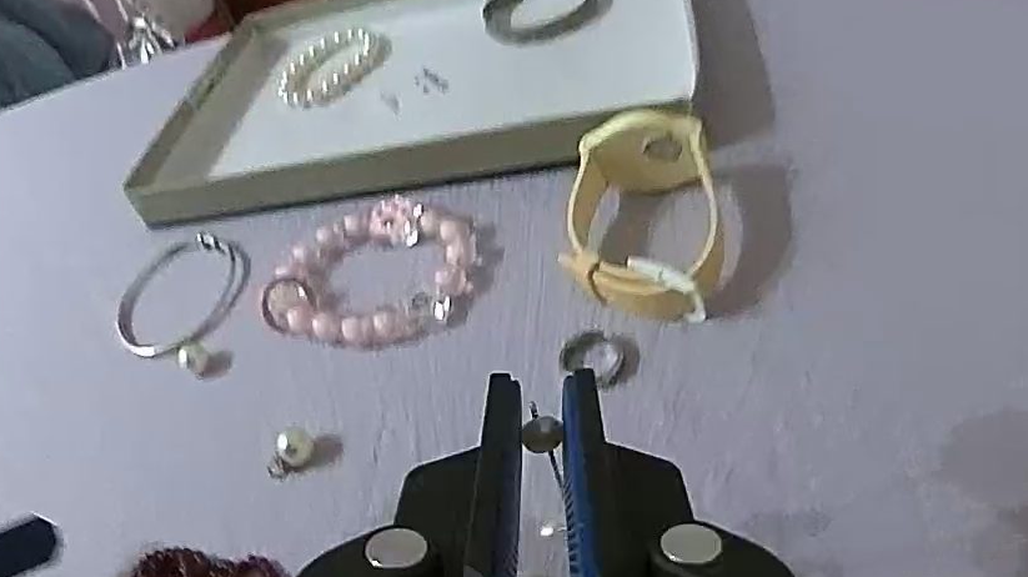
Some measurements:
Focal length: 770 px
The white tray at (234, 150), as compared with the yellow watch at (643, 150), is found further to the left in the image.
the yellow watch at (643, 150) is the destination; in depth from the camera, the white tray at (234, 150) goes closer
